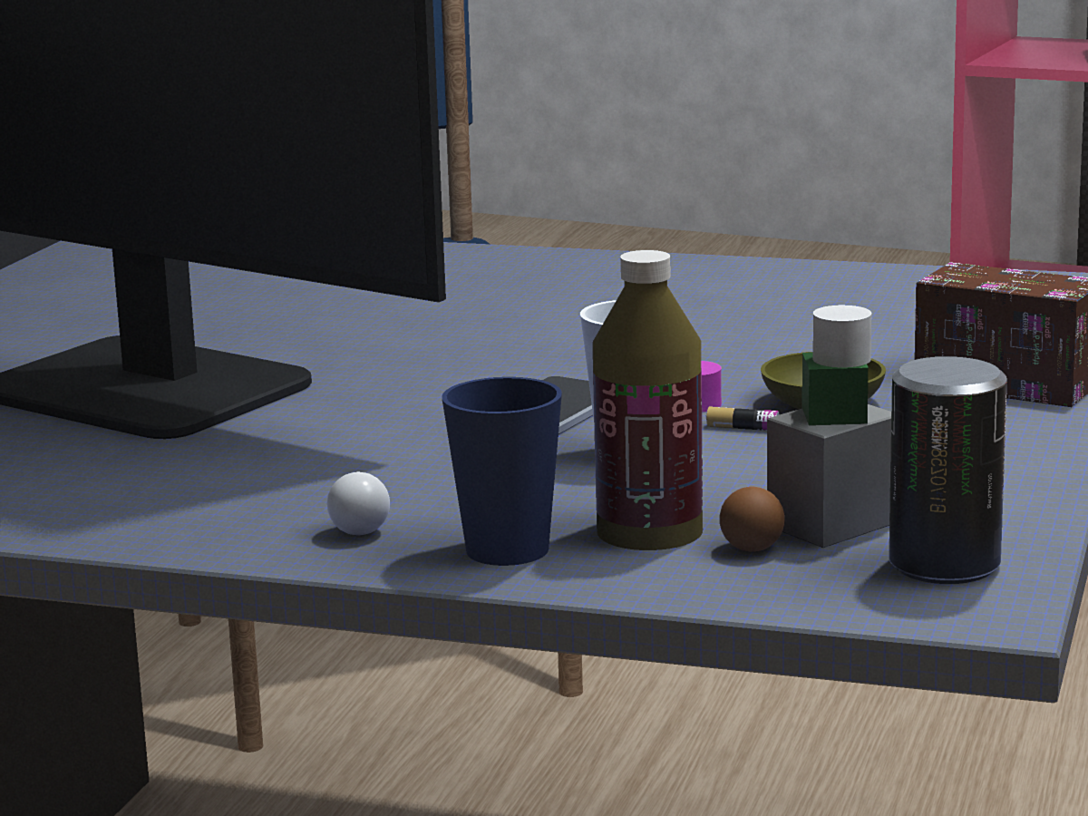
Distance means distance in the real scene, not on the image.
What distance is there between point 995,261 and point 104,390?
5.697ft

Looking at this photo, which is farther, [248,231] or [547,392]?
[248,231]

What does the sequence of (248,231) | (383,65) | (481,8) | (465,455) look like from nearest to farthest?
(465,455), (383,65), (248,231), (481,8)

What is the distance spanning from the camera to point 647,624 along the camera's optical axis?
1.321 metres

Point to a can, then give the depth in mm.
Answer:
(947,469), 1325 mm

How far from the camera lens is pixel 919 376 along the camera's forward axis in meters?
1.331

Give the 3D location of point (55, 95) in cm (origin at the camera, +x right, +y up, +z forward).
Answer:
(-36.7, 23.5, 172.8)

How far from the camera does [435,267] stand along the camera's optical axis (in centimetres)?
155.8

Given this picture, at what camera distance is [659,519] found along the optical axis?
4.625ft

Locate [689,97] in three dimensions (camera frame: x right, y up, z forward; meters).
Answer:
(0.301, 0.641, 4.751)

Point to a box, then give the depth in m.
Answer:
[1009, 327], 1.665 m

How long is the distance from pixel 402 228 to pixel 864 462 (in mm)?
365

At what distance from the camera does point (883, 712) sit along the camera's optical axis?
2613mm

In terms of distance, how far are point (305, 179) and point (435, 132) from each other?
12.1cm

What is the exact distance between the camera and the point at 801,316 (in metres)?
1.906

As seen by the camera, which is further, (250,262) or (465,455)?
(250,262)

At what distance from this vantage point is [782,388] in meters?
1.645

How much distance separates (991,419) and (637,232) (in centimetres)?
353.7

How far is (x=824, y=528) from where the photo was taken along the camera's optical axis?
140.6 cm
